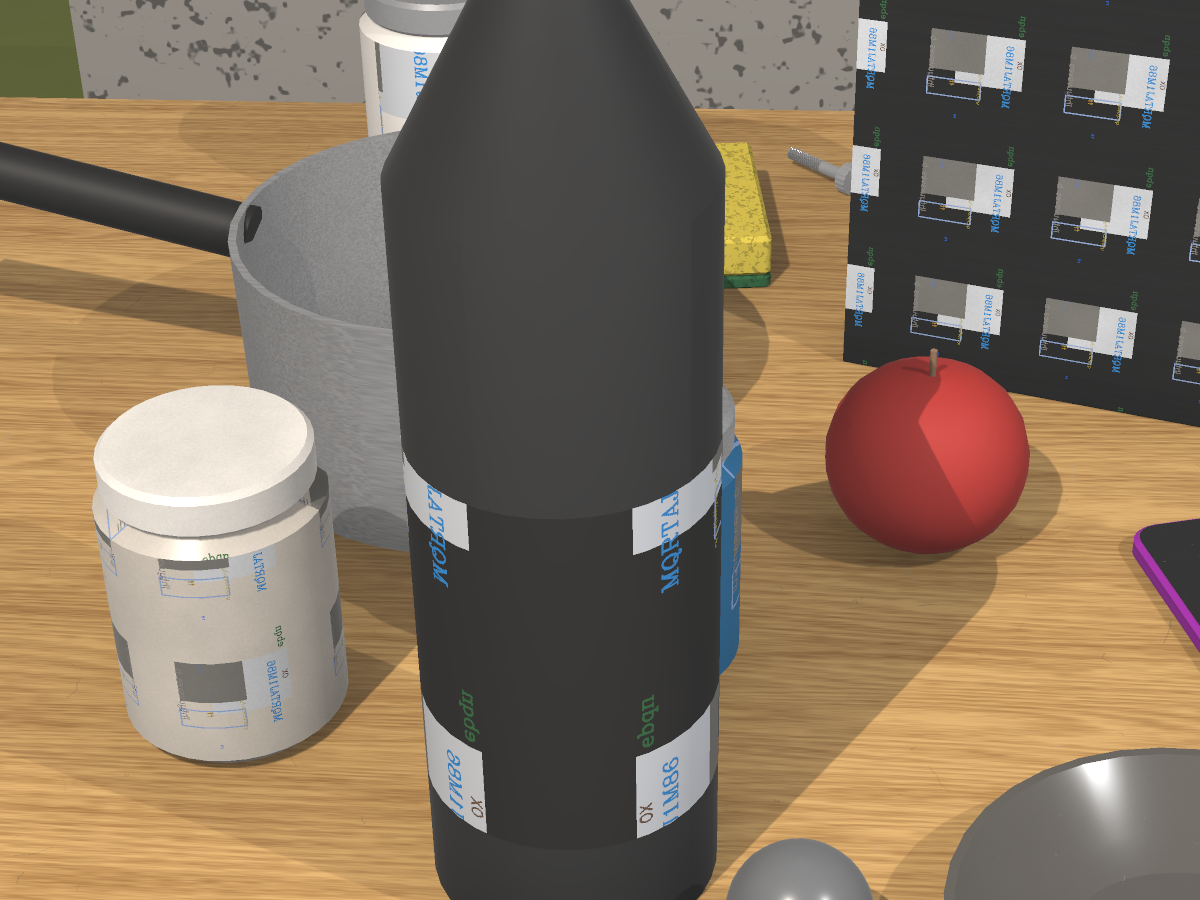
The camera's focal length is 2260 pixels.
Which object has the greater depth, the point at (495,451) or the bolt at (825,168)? The bolt at (825,168)
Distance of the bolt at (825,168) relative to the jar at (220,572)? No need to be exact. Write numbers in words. Four hundred seventy-eight millimetres
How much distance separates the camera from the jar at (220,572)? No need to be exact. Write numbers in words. Six hundred ninety-one millimetres
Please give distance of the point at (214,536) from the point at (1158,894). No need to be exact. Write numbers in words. Three hundred four millimetres
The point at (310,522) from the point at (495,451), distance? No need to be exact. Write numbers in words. One hundred forty-seven millimetres
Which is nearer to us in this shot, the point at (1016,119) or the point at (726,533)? The point at (726,533)
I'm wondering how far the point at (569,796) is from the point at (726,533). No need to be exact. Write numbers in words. One hundred thirty-two millimetres
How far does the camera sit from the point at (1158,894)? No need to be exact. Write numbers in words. Six hundred seventy-six millimetres
